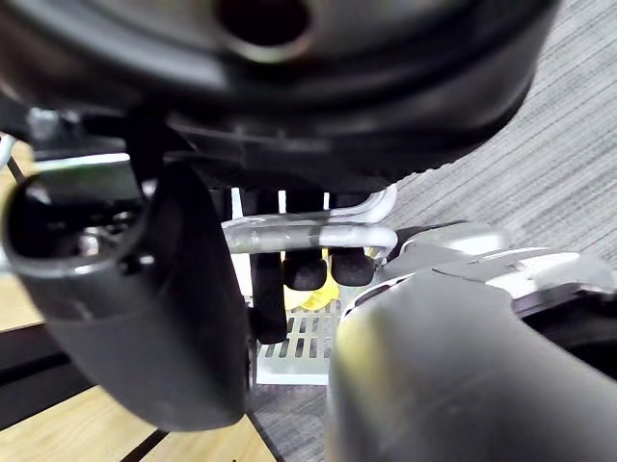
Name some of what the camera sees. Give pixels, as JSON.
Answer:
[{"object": "basket", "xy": [294, 342]}]

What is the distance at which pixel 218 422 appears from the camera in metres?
0.08

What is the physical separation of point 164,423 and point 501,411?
8.5 cm

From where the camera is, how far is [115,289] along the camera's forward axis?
0.05 metres

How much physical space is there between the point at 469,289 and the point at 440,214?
1.915 feet

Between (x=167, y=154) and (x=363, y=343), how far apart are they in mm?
65

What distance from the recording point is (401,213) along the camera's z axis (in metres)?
0.66

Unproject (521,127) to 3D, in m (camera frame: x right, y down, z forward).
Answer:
(0.438, -0.227, 0.612)

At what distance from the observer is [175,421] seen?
7.4 cm

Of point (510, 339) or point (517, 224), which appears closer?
point (510, 339)

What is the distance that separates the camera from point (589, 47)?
0.58 metres

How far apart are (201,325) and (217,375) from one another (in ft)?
0.05

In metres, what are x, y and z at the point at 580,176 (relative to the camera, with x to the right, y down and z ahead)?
(0.554, -0.122, 0.597)

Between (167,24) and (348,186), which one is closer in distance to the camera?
(167,24)

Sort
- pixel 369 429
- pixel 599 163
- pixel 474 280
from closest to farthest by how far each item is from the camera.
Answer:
pixel 369 429
pixel 474 280
pixel 599 163

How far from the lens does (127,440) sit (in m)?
0.38

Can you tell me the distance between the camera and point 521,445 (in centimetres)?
6.4

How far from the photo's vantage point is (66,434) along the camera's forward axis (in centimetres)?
32.6
